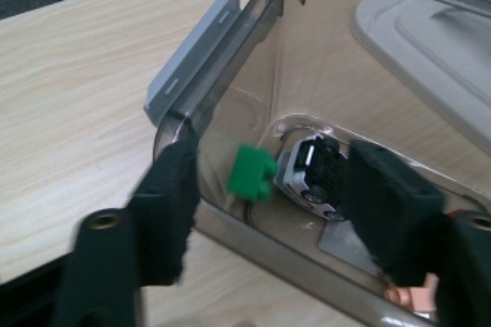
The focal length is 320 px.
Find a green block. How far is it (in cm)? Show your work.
Pixel: (252, 173)
Endpoints: (245, 200), (262, 149)
Apparent span = sqrt((262 - 245)^2 + (200 - 149)^2) = 54 px
Physical span: about 3.4 cm
Distance = focal length * physical span / apparent span = 320 * 3.4 / 54 = 20.1 cm
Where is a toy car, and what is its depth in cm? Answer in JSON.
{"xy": [312, 173], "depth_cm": 20.2}
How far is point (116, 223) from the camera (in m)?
0.07
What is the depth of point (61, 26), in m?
0.33
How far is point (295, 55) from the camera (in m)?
0.23
